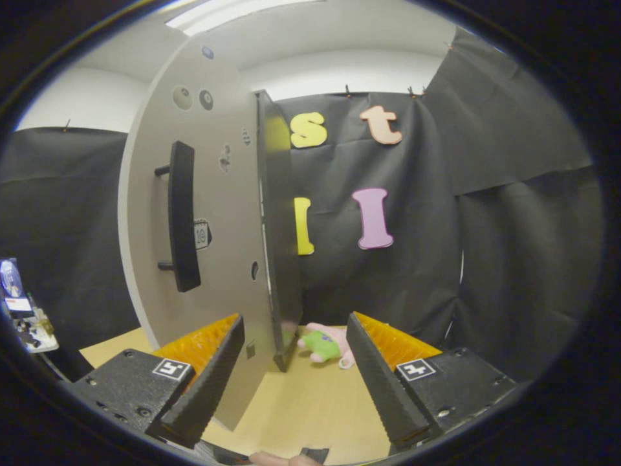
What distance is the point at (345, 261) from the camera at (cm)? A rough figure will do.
97 cm
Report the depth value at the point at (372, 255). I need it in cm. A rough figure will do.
95 cm
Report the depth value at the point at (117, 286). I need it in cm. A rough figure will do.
83 cm
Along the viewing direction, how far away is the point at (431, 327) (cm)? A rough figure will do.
88 cm
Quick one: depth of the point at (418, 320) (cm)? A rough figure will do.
90 cm
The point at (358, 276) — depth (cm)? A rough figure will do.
96 cm
